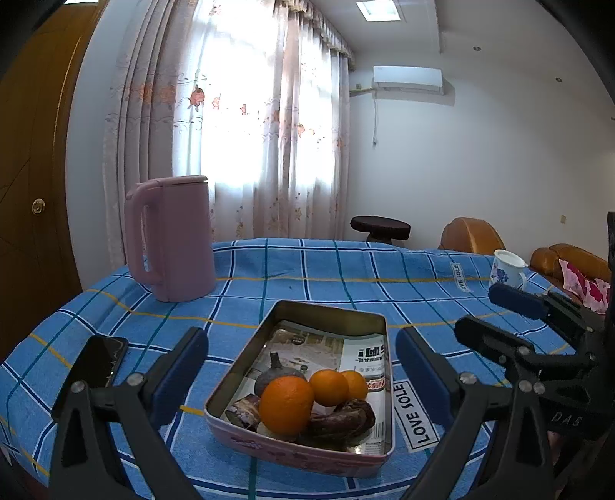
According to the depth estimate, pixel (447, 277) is 0.487 m from the camera.
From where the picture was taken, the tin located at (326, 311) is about 0.306 m away.
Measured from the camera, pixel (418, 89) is 1.827 m away.
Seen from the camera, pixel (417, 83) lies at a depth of 1.721 m.
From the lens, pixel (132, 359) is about 0.224 m away.
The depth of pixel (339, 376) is 0.188 m.
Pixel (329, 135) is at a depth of 2.040 m.
